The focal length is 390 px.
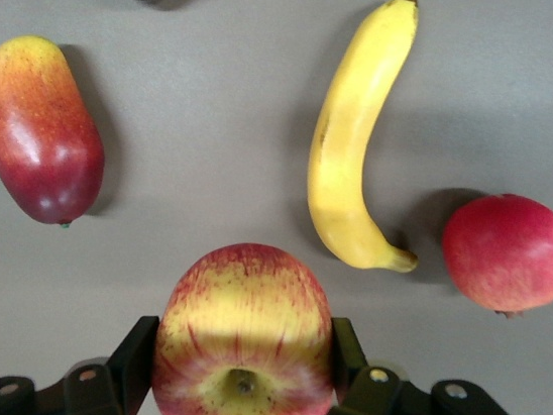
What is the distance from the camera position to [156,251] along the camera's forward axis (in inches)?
12.25

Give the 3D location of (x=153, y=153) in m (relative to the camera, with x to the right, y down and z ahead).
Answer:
(-0.092, -0.040, 0.290)

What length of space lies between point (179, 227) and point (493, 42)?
26.5 centimetres

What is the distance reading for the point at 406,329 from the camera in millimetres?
330

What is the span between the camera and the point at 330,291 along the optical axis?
1.052ft

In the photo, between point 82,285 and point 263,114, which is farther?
point 82,285

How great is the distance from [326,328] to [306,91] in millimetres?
186

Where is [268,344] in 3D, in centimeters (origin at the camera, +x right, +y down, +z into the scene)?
(-0.3, 4.5, 12.9)

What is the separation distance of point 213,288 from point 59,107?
0.177 metres

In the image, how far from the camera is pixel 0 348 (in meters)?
0.334

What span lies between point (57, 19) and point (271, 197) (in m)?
0.197

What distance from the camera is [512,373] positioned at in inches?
13.43

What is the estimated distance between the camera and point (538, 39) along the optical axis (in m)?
0.269

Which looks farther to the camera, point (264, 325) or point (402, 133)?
point (402, 133)

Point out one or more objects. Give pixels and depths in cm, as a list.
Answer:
- apple [242, 339]: 12.8 cm

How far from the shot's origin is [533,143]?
0.289 meters

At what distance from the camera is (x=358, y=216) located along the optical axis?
26.7 cm

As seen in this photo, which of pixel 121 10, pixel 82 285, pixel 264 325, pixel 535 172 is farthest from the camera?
pixel 82 285
